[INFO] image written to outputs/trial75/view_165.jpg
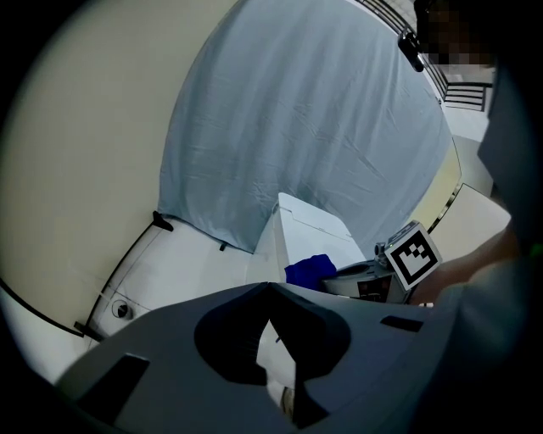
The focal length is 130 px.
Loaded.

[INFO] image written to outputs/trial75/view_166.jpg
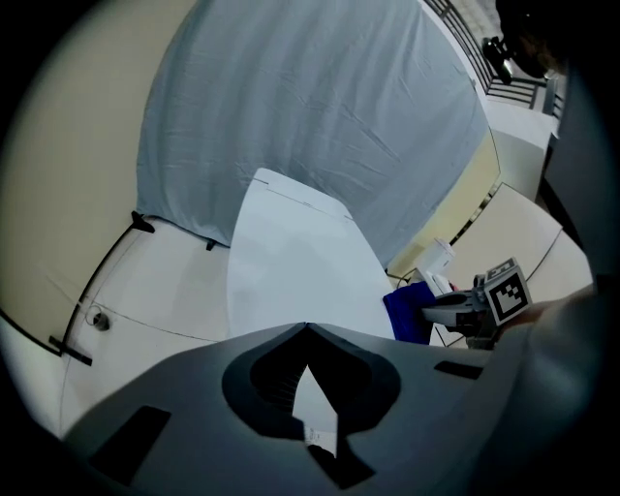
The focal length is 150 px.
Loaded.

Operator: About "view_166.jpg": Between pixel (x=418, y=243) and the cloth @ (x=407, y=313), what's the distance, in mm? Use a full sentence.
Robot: The segment joining pixel (x=418, y=243) and the cloth @ (x=407, y=313) has a length of 1367 mm.
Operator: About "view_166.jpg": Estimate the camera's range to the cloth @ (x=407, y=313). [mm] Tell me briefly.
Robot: The cloth @ (x=407, y=313) is at a depth of 248 mm.
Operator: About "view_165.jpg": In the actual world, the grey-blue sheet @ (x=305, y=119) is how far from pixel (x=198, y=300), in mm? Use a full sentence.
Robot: The straight-line distance between the grey-blue sheet @ (x=305, y=119) and pixel (x=198, y=300) is 690 mm.
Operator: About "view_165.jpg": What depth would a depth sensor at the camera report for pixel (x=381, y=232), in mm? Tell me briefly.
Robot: The range from the camera to pixel (x=381, y=232) is 910 mm.
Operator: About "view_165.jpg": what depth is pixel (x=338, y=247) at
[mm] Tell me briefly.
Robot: Pixel (x=338, y=247) has a depth from the camera of 434 mm.
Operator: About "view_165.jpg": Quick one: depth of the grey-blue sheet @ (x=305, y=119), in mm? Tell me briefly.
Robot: The camera depth at the grey-blue sheet @ (x=305, y=119) is 507 mm.
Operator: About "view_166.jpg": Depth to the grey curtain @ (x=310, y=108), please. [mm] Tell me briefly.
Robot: The grey curtain @ (x=310, y=108) sits 474 mm from the camera.
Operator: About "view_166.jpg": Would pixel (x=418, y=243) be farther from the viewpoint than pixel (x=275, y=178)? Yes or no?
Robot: yes
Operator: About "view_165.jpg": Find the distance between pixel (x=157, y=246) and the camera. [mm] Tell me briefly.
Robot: Pixel (x=157, y=246) has a depth from the camera of 557 mm.
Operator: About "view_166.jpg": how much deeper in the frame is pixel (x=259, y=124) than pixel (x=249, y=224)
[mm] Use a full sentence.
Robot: The depth of pixel (x=259, y=124) exceeds that of pixel (x=249, y=224) by 222 mm.
